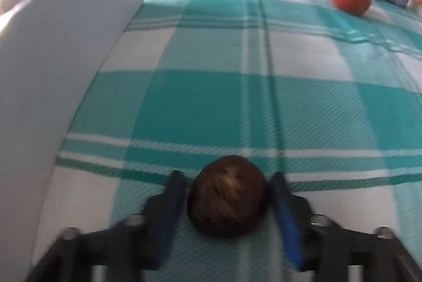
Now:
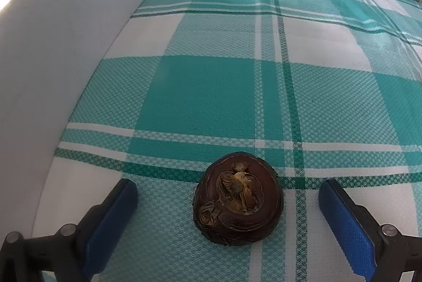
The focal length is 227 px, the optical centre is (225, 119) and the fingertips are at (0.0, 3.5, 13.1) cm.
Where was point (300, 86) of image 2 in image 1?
[284, 97]
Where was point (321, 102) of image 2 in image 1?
[304, 111]
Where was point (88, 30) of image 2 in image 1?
[85, 45]
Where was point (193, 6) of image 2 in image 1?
[184, 20]
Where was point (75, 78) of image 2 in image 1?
[73, 90]
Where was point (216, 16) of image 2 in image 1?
[206, 30]
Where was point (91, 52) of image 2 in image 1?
[87, 65]
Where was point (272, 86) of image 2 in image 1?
[257, 97]
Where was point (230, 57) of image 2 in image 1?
[218, 70]
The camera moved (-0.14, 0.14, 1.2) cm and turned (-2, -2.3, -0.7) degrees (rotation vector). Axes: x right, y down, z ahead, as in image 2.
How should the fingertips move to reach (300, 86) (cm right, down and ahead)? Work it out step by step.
Match in image 1: (284, 97)
Lens distortion: small
Without the rotation = (284, 97) rotated by (2, 2.3, 0.7) degrees = (294, 89)
Parallax in x = 294 − 300 = -6 px, too small to triangulate
Depth ≈ 15.0 cm
Right of the camera ≈ 5.2 cm
Down from the camera ≈ -2.2 cm
From the fingertips = (right, down, depth) − fingertips = (5.2, -2.2, 15.0) − (0.0, 3.5, 13.1) = (5.2, -5.7, 1.9) cm
If I closed now, would that point be between the fingertips? no
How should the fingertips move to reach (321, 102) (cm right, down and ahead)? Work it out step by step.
Match in image 1: (304, 111)
Lens distortion: small
Without the rotation = (304, 111) rotated by (2, 2.3, 0.7) degrees = (315, 104)
Parallax in x = 315 − 321 = -6 px, too small to triangulate
Depth ≈ 14.1 cm
Right of the camera ≈ 6.4 cm
Down from the camera ≈ -1.1 cm
From the fingertips = (right, down, depth) − fingertips = (6.4, -1.1, 14.1) − (0.0, 3.5, 13.1) = (6.4, -4.6, 1.0) cm
If I closed now, would that point be between the fingertips? no
